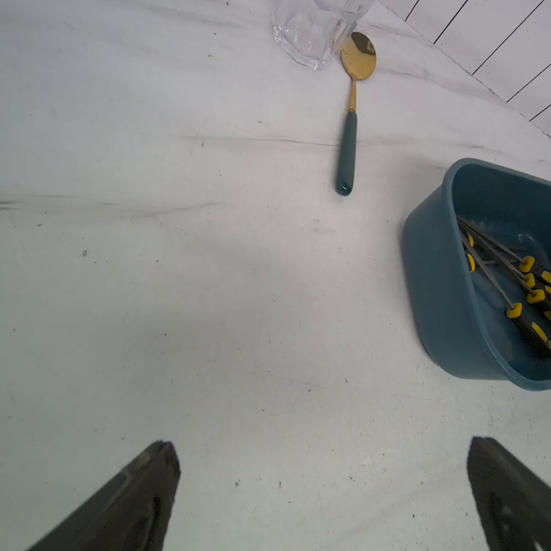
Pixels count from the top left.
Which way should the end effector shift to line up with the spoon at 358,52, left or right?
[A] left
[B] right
B
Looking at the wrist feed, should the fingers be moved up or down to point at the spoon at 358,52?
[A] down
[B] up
B
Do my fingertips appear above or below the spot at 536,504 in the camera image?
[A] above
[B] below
A
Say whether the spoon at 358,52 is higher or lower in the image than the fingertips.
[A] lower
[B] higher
B
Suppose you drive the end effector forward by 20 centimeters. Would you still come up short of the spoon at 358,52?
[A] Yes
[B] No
A
